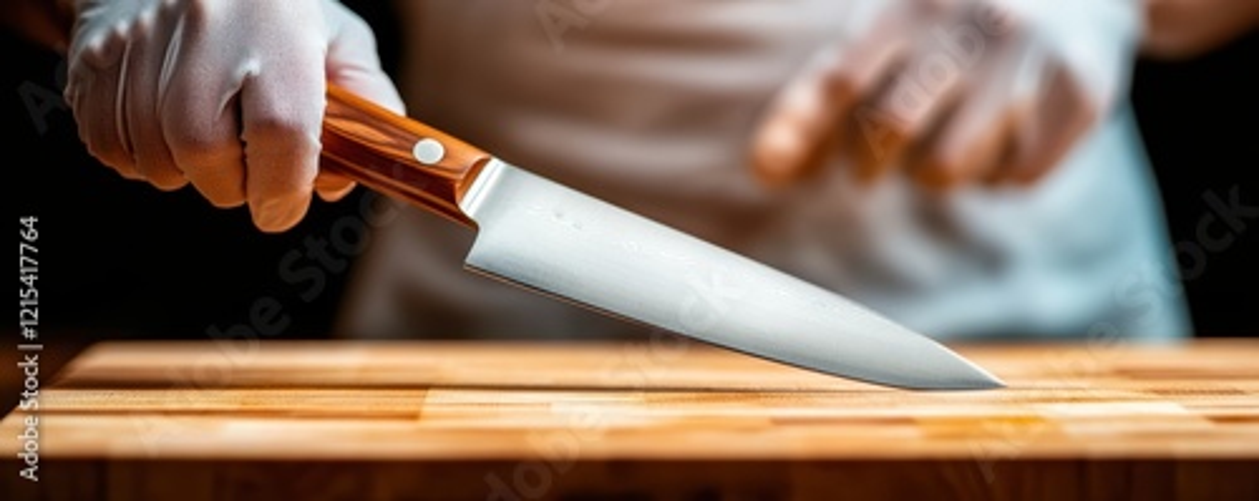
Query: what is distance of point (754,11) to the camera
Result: Maybe 47.3 in.
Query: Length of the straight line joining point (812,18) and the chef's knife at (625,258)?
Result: approx 14.3 in
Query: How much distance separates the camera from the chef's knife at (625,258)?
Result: The camera is 34.5 in from the chef's knife at (625,258).
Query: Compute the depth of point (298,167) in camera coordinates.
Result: Roughly 33.9 in from the viewpoint.
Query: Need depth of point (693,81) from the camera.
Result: 47.1 in, roughly.
